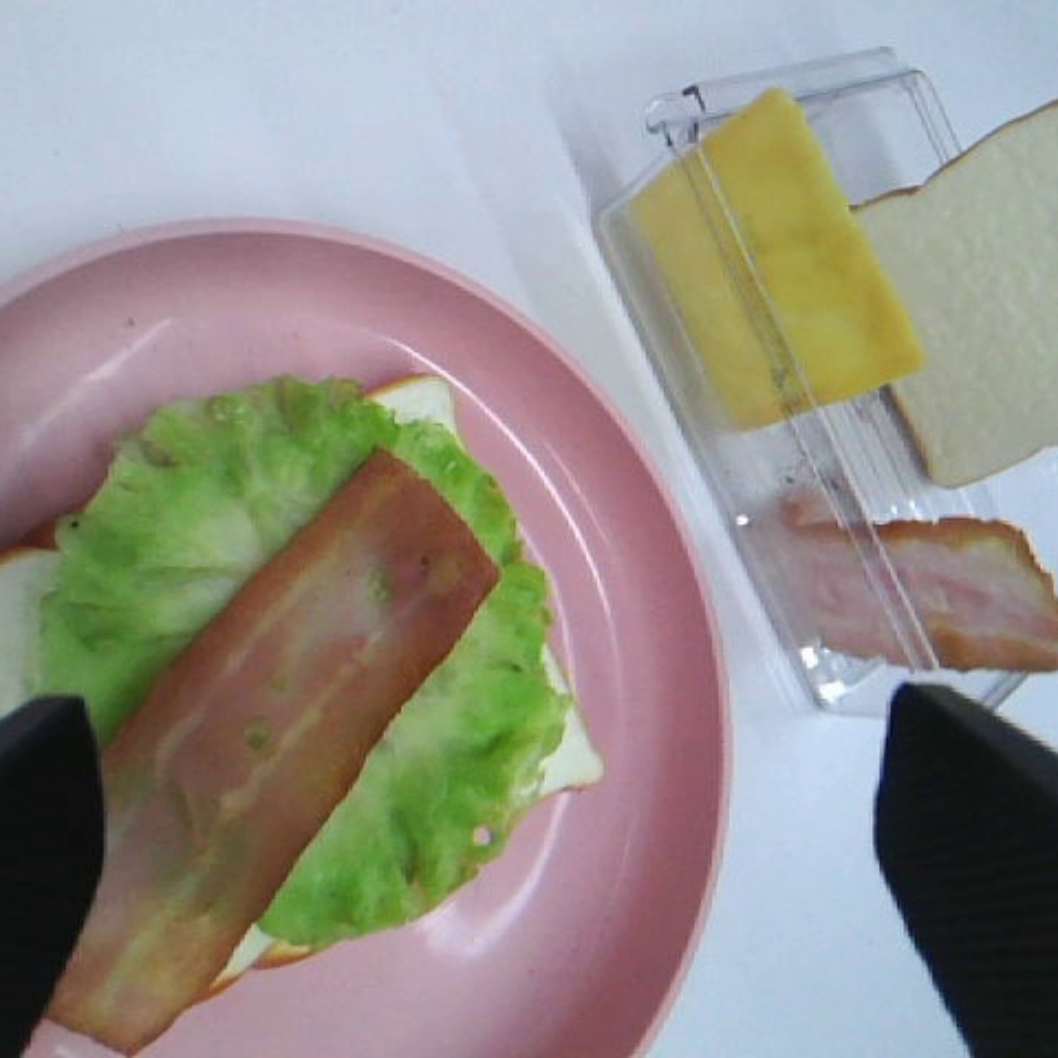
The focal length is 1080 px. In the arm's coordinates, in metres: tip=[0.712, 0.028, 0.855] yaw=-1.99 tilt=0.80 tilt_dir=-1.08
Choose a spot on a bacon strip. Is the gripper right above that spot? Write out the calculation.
Bacon strip: at (283, 717)
Where the gripper would land: (186, 753)
Error right in the picture ≈ 0.018 m
Error up in the picture ≈ 0.007 m
Picture right, in the arm's axes = (cos(yaw), sin(yaw)) = (cos(-1.99), sin(-1.99)) = (-0.407, -0.913)
Picture up, in the arm's axes = (-sin(yaw), cos(yaw)) = (0.913, -0.407)
Move = error right × picture right + error up × picture up = 0.018 × (-0.407, -0.913) + 0.007 × (0.913, -0.407) = (-0.001, -0.019) m
New position = tip + move = (0.712, 0.028) + (-0.001, -0.019) = (0.711, 0.009) m
Length of the move = √((-0.001)² + (-0.019)²) = 0.019 m
Lined up (within 0.02 m)? 0.019 < 0.02, so yes
